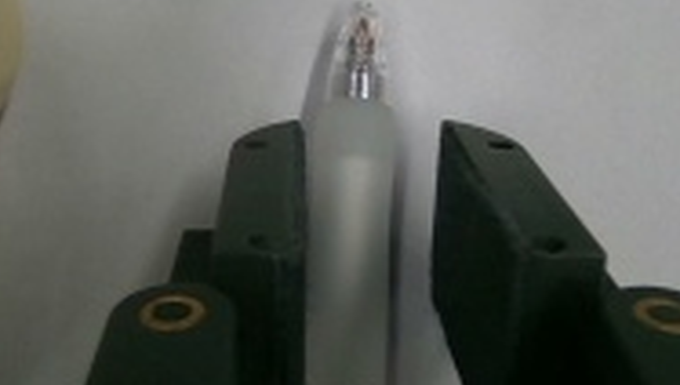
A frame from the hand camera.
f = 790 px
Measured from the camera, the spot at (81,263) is 11 centimetres away.
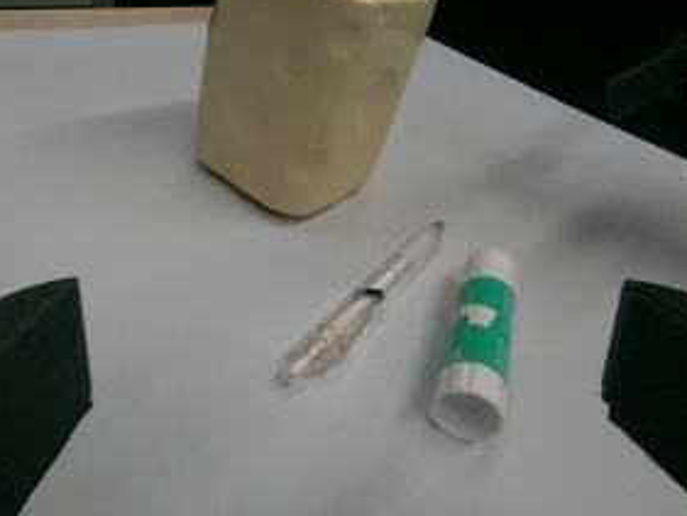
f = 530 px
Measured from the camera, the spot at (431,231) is 29 centimetres away.
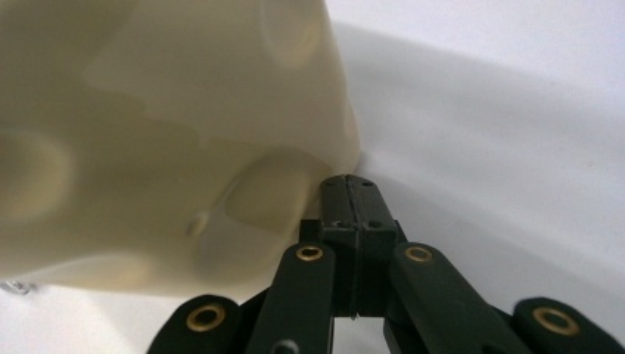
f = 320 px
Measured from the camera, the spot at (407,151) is 13 centimetres away.
